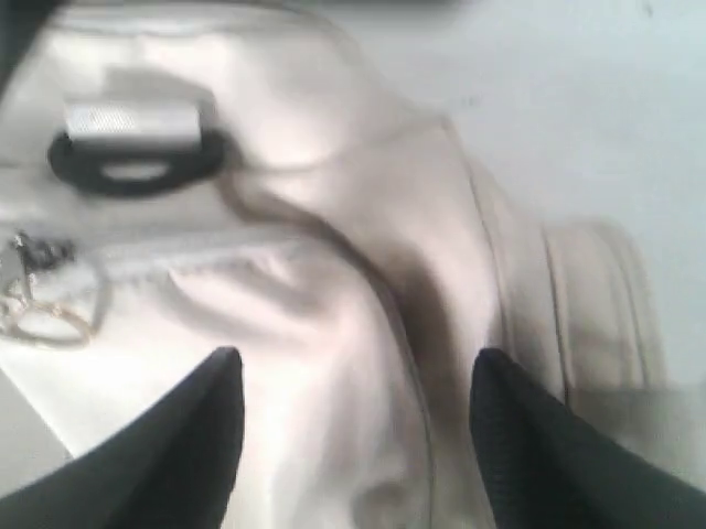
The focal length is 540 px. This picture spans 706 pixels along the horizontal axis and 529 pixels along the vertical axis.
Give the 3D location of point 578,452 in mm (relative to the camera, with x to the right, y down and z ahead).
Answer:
(32, 30, 77)

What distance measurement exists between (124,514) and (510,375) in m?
0.068

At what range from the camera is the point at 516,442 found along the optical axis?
0.091m

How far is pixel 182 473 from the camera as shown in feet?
0.267

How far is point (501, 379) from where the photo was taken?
0.099m

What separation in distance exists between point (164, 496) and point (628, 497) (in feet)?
0.193

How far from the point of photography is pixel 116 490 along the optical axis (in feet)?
0.217

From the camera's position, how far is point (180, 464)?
8.0 centimetres

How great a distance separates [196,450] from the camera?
88 millimetres

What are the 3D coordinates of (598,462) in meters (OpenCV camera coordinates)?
(0.034, 0.030, 0.075)

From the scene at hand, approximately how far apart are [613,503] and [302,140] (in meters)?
0.173

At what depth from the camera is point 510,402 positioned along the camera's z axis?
9.4 centimetres

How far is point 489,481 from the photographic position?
4.21 inches

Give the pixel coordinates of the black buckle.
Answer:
[134, 168]

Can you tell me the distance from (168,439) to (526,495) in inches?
2.21
